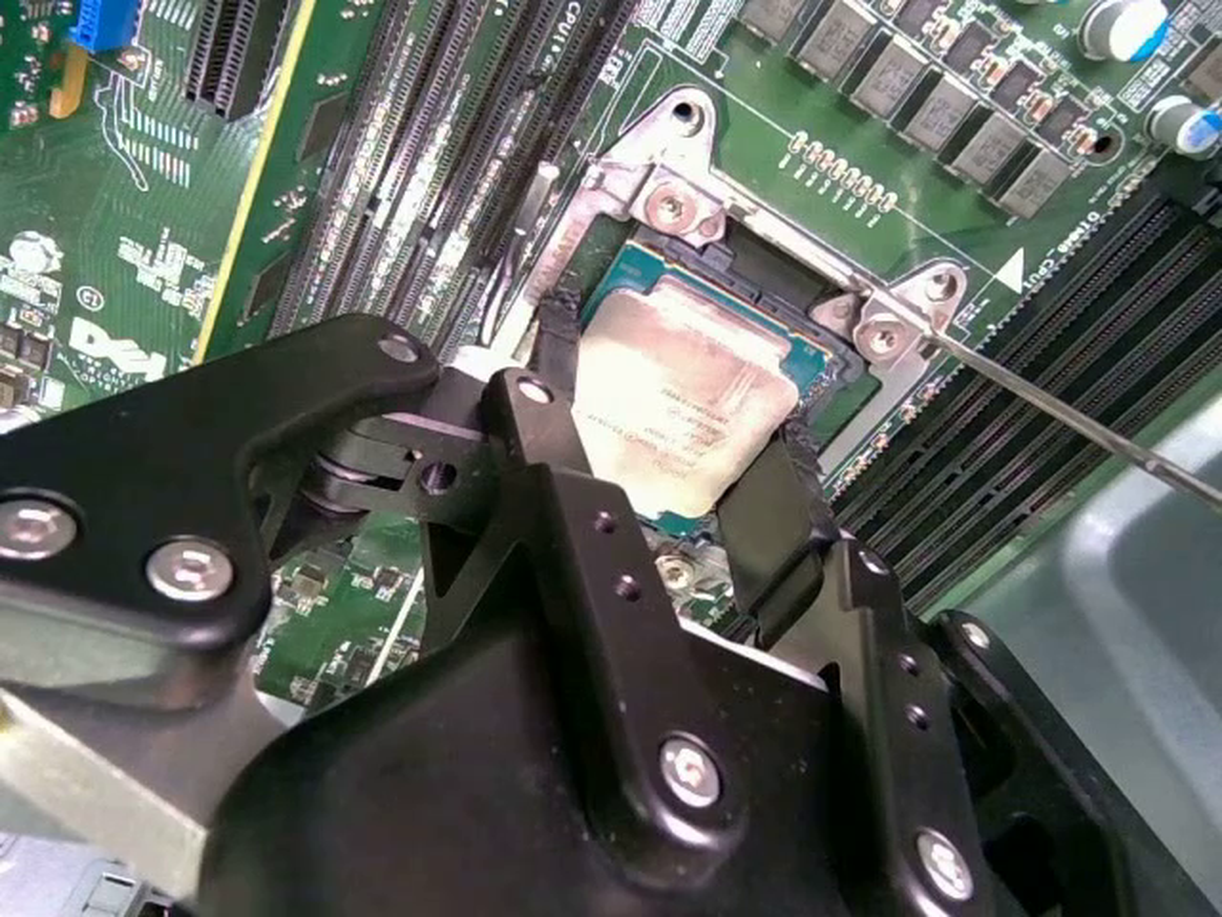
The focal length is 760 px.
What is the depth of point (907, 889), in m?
0.063
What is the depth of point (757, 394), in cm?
14.1
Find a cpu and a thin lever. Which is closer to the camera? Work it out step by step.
Cpu: at (688, 383), depth ≈ 14.0 cm
Thin lever: at (1064, 411), depth ≈ 10.7 cm
Depths: 10.7 < 14.0
Answer: thin lever
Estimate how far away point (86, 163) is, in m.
0.133
